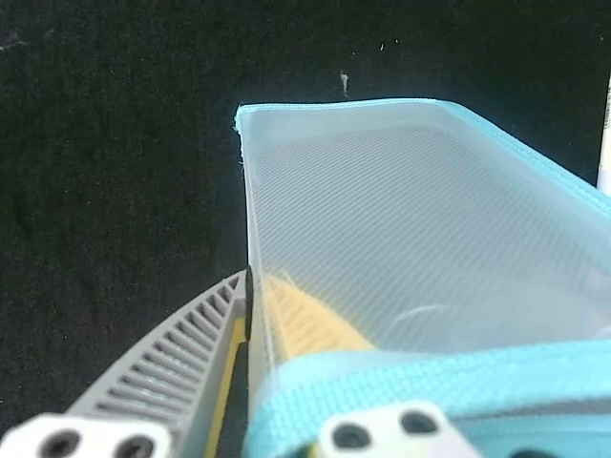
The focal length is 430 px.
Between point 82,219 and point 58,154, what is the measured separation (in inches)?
1.50

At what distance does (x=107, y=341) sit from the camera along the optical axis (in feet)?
0.786

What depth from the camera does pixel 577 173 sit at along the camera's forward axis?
0.241 m

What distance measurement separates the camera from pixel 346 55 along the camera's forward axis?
23.9 centimetres

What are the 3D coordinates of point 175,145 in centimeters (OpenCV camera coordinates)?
(-6.6, -4.3, 23.9)

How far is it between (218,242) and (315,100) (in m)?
0.095

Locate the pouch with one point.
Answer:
(401, 230)

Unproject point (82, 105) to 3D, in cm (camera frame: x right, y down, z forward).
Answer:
(-11.6, -6.4, 23.8)

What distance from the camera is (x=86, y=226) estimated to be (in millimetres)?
239

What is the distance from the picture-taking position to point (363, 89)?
0.239 meters

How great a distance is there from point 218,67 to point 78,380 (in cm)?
18.8

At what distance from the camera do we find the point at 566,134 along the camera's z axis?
24.0cm

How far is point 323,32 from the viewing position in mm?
238

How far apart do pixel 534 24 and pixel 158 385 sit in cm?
26.3

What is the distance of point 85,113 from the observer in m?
0.238
